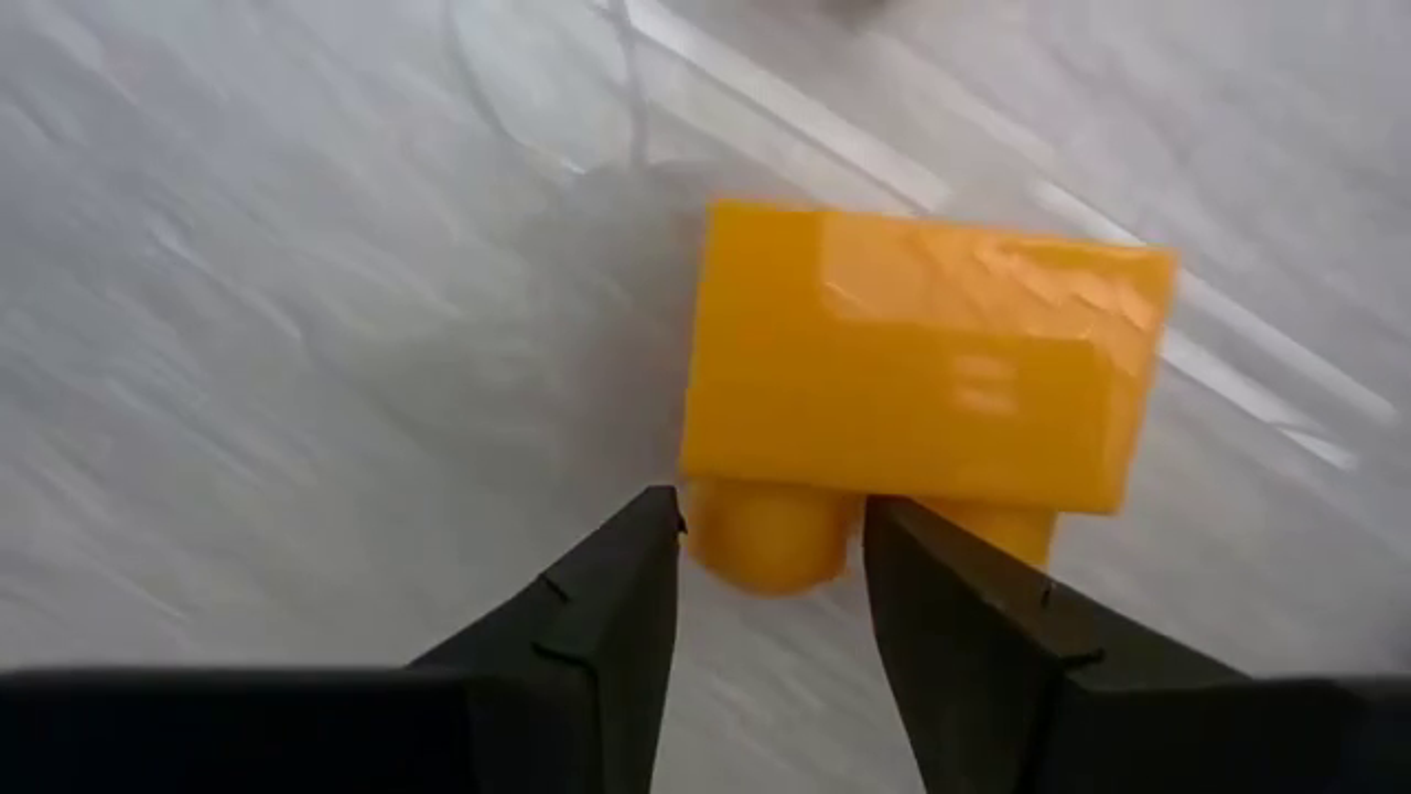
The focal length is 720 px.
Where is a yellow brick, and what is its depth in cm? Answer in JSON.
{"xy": [916, 373], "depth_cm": 9.4}
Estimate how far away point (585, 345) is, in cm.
13.1
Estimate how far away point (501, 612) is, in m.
0.066
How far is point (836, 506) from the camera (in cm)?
10.4
